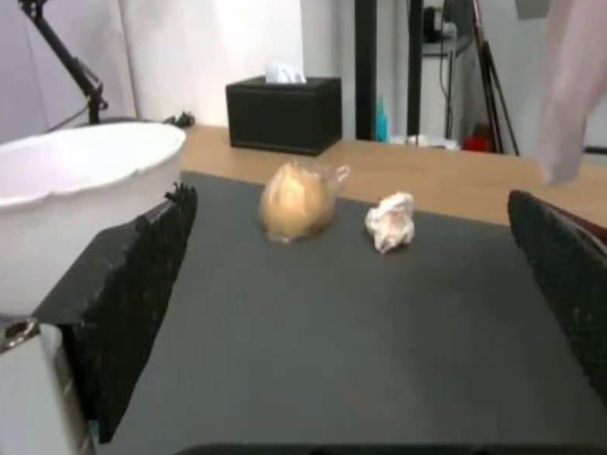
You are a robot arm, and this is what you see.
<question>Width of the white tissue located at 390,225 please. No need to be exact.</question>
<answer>around 0.05 m</answer>
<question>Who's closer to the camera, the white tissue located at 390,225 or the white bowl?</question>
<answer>the white bowl</answer>
